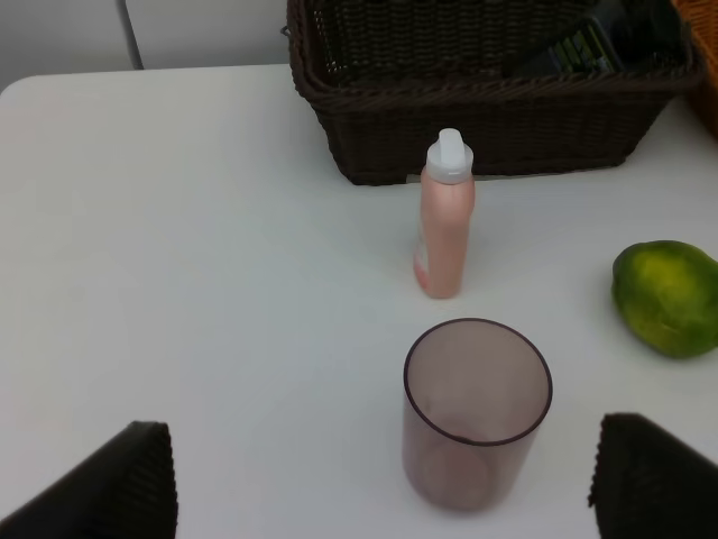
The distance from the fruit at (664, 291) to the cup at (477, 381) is 135 mm.
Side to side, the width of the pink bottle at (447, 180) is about 31 mm.
